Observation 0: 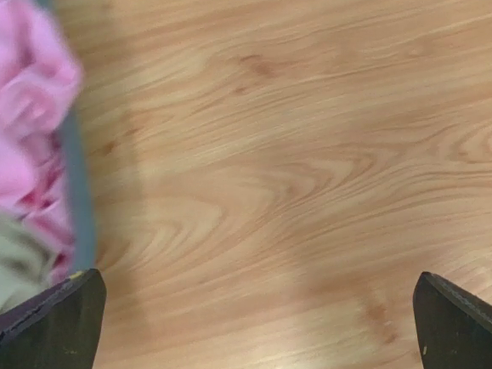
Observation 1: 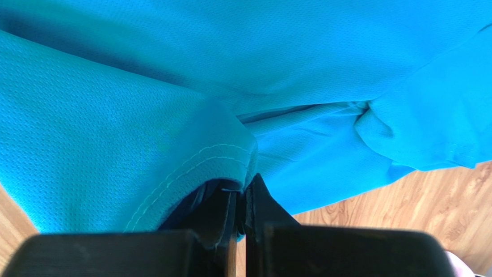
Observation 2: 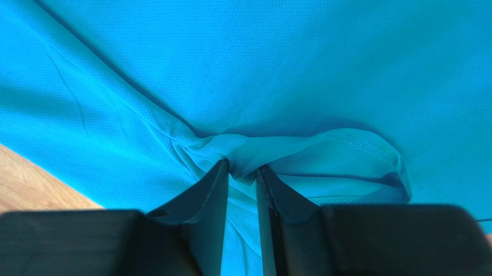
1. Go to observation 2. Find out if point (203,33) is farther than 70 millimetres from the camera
Yes
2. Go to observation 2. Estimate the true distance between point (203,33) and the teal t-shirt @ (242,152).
Best guess: 74 millimetres.
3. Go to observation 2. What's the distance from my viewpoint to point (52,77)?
Around 155 millimetres.
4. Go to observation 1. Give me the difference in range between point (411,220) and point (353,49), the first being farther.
154 millimetres more distance.
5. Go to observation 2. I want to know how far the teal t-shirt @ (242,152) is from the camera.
Close to 155 millimetres.
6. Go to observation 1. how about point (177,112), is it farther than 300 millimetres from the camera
No
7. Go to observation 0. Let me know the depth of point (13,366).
Maybe 94 millimetres.
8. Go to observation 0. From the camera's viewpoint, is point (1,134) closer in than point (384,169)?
Yes
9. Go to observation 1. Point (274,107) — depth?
197 millimetres, roughly.
